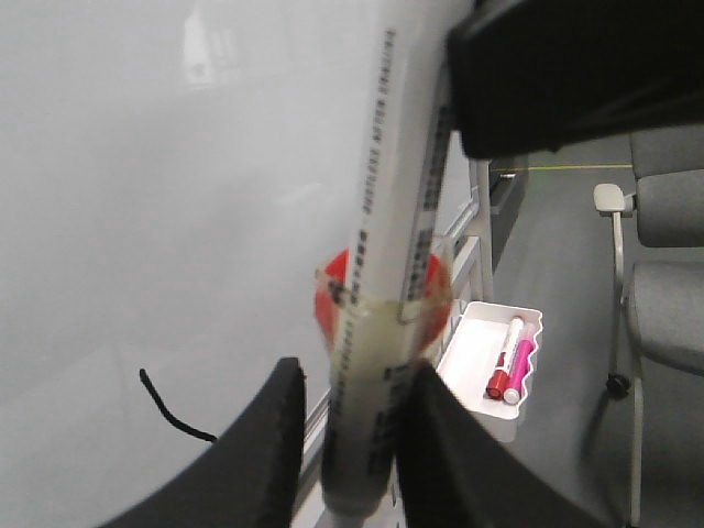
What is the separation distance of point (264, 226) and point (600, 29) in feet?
0.643

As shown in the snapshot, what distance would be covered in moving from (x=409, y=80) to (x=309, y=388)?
0.241 meters

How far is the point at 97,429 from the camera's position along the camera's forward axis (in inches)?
7.05

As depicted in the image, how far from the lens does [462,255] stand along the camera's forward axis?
0.601m

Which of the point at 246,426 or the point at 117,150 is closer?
the point at 246,426

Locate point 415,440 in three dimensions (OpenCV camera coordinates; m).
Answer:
(0.011, 0.034, 0.094)

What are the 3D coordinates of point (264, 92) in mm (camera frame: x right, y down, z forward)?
(-43, -73, 267)

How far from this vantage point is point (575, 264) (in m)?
2.205

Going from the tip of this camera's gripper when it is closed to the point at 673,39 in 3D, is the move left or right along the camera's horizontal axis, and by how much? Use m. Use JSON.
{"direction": "right", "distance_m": 0.054}

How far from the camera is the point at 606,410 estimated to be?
140.4 cm

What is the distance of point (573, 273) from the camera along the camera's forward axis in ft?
7.005

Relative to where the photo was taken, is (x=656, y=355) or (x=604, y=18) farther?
(x=656, y=355)

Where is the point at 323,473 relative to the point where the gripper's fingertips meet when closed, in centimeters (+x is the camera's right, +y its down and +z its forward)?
(-0.5, 1.4, -0.6)

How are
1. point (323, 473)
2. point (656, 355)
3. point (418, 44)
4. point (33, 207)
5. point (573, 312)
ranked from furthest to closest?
point (573, 312), point (656, 355), point (33, 207), point (323, 473), point (418, 44)

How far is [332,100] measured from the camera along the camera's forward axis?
1.094ft

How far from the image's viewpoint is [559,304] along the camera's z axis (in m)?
1.923

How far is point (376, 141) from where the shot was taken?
8.9 cm

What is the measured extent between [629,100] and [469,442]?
0.198 feet

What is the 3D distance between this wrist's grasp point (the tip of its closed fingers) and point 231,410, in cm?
14.2

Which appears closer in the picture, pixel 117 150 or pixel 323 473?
pixel 323 473

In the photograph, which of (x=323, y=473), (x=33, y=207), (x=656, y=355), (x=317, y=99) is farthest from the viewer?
(x=656, y=355)

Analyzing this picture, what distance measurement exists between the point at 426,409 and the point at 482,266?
58.9 centimetres

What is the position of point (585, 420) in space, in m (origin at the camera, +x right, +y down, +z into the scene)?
(0.587, 0.452, 1.379)

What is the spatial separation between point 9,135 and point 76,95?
0.086ft

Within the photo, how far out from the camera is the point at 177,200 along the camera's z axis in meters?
0.210

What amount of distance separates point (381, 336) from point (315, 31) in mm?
257

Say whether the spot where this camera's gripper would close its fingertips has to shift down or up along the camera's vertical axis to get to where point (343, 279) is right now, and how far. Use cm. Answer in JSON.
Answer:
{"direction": "up", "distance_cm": 2.6}
